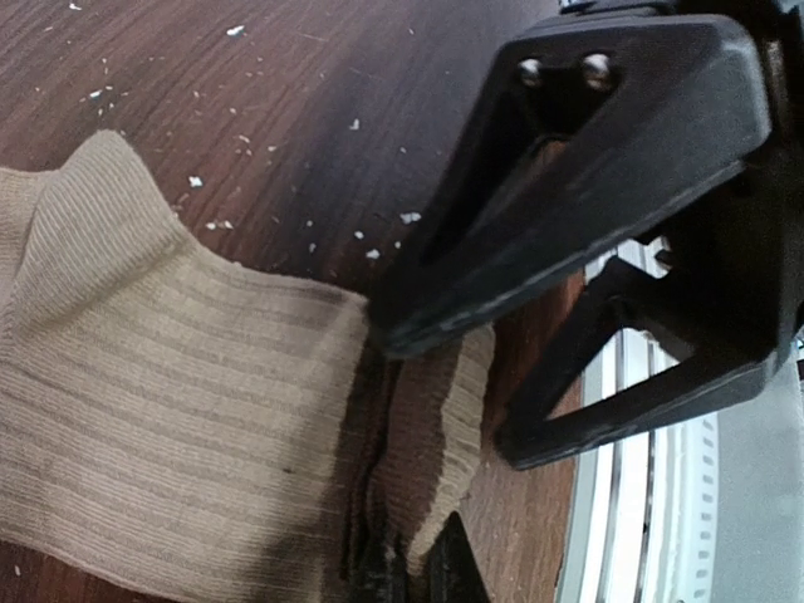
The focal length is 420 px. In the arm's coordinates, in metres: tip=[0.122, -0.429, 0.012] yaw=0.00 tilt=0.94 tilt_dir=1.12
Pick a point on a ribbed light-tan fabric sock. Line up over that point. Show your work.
Ribbed light-tan fabric sock: pixel (182, 446)
Where the gripper would land: (403, 526)
Error right in the picture ~ -0.055 m
Error up in the picture ~ 0.016 m
Picture right, in the arm's axes = (cos(yaw), sin(yaw)) = (cos(0.00), sin(0.00)) = (1.000, 0.000)
Picture up, in the arm's axes = (-sin(yaw), cos(yaw)) = (0.000, 1.000)
Move = error right * picture right + error up * picture up = -0.055 * (1.000, 0.000) + 0.016 * (0.000, 1.000) = (-0.055, 0.016) m
Target = tip + move = (0.122, -0.429) + (-0.055, 0.016) = (0.067, -0.413) m
Length of the move = sqrt((-0.055)**2 + 0.016**2) = 0.057 m
Already lined up (within 0.02 m)? 0.057 >= 0.02, so no
